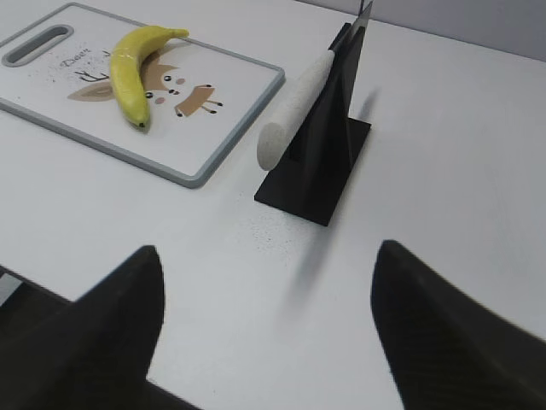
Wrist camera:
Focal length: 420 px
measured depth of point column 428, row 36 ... 62.5 cm.
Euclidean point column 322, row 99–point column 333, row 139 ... 9.0 cm.
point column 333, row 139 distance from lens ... 41.9 cm.
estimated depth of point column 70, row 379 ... 6.7 cm.
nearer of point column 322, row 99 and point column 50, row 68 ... Point column 322, row 99.
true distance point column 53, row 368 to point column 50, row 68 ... 56.4 cm.
